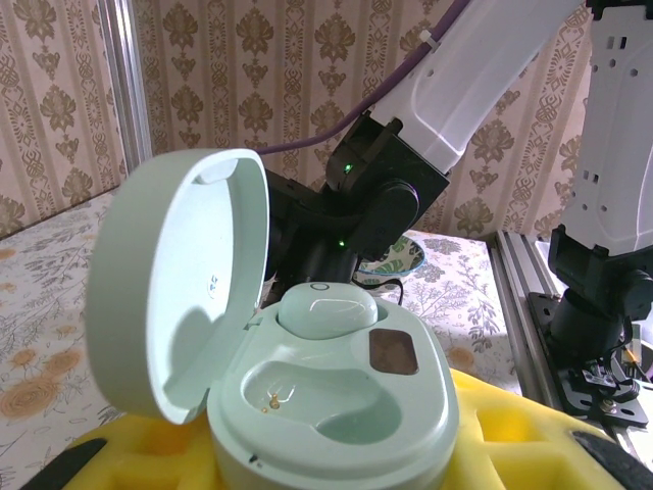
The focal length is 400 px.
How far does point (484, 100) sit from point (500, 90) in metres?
0.012

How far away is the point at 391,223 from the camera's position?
26.2 centimetres

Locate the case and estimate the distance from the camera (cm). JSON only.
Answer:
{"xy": [337, 408], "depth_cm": 6.0}

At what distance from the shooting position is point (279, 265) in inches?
10.79

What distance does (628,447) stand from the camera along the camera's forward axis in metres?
0.339

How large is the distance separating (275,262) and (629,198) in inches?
11.62

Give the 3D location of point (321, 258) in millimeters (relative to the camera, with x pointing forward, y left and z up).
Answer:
(285, 6, -9)

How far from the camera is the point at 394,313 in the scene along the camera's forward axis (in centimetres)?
8.6

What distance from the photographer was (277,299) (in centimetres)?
29.2

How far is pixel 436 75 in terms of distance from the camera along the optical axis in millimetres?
249

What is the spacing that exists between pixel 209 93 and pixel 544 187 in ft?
2.043

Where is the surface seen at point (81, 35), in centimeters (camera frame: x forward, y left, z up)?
(66.1, 41.8, 35.4)

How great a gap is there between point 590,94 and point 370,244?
22.7 centimetres

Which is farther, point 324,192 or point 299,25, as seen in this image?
point 299,25

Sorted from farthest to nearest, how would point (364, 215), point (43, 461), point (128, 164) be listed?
point (128, 164) > point (43, 461) > point (364, 215)

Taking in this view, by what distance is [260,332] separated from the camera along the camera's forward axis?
78 mm

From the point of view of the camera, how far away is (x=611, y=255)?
35.1cm

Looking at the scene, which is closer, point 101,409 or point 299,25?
point 101,409
